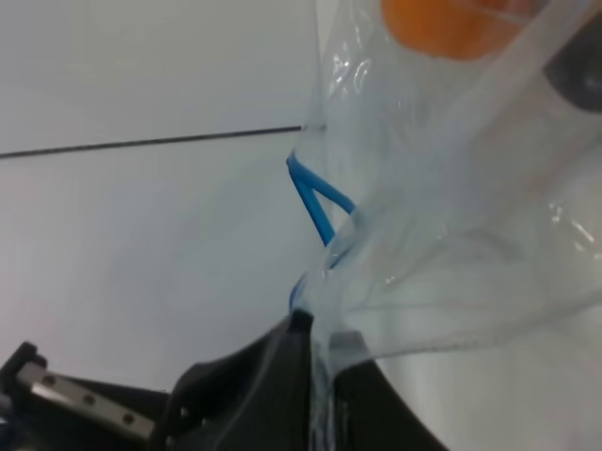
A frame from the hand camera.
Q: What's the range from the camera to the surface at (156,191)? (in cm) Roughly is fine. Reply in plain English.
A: Close to 58 centimetres.
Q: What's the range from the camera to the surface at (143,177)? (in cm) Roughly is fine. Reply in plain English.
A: Close to 58 centimetres.
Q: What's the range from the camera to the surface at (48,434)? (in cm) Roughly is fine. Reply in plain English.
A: Close to 8 centimetres.
